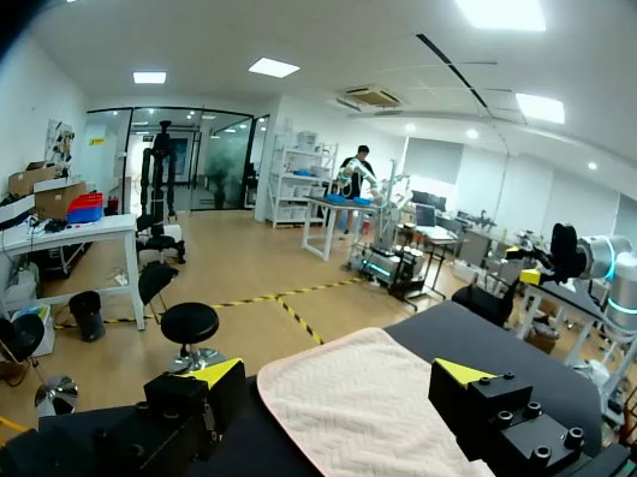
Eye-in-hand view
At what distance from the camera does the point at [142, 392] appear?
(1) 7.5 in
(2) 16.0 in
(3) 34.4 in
3

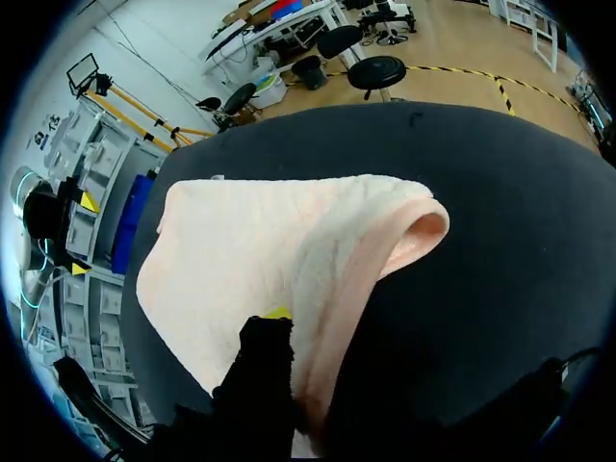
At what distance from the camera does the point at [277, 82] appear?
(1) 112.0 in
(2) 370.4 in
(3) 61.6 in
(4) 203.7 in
3

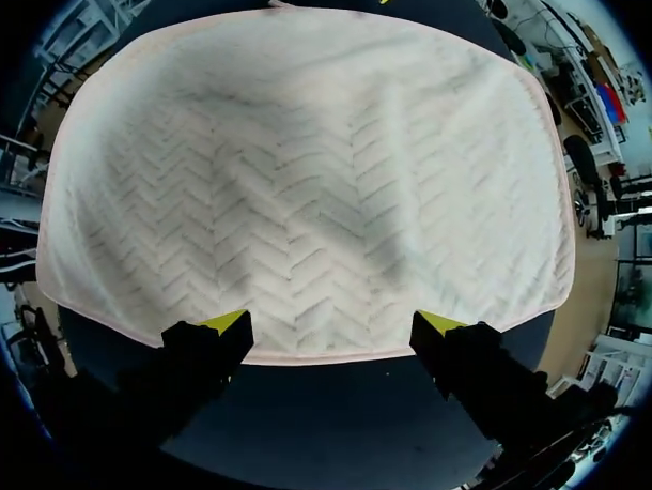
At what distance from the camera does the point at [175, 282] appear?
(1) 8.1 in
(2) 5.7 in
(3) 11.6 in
2

